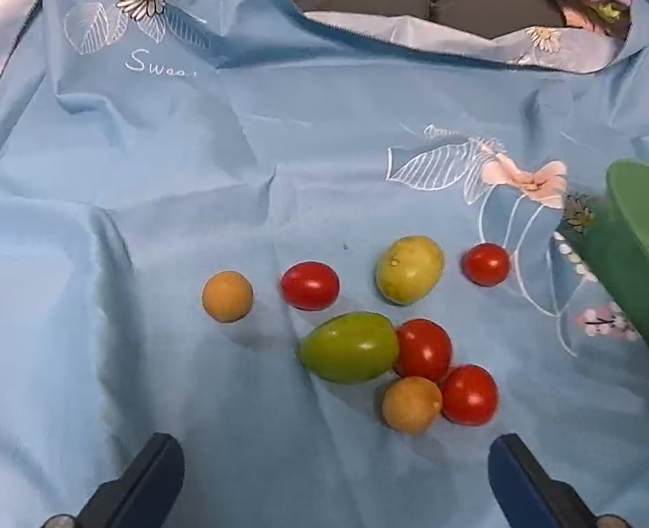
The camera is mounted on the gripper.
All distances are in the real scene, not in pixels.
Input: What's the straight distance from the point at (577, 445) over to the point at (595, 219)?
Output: around 0.154 m
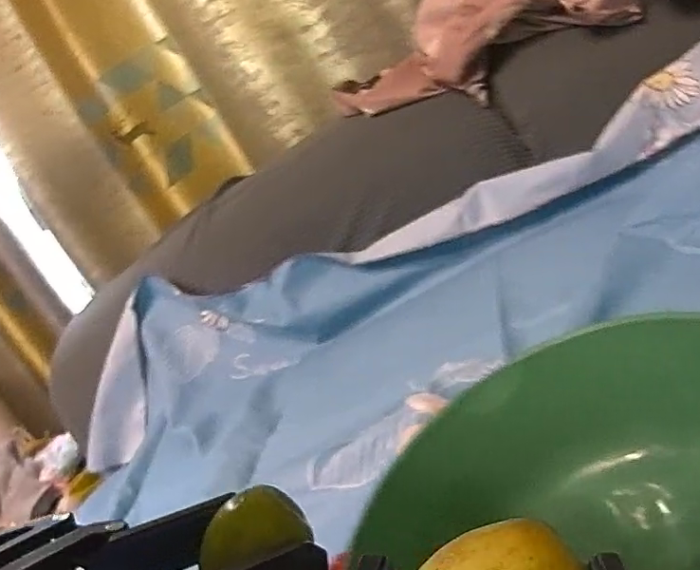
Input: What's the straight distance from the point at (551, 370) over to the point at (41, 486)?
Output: around 0.852 m
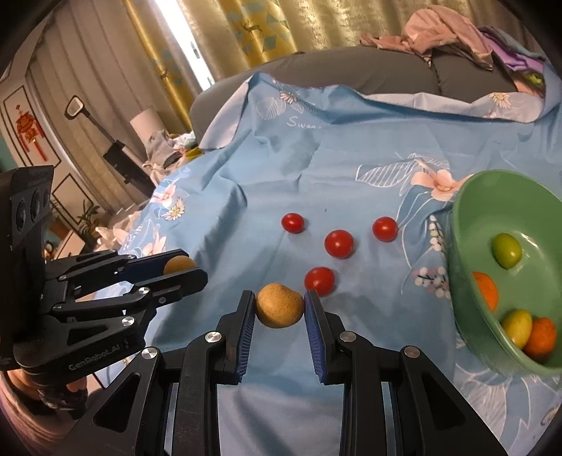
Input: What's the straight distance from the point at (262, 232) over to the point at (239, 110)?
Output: around 0.431 m
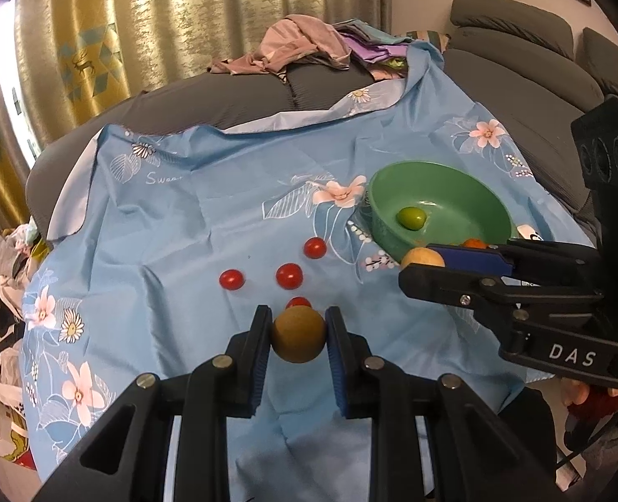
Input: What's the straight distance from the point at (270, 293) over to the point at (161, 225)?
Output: around 0.211 m
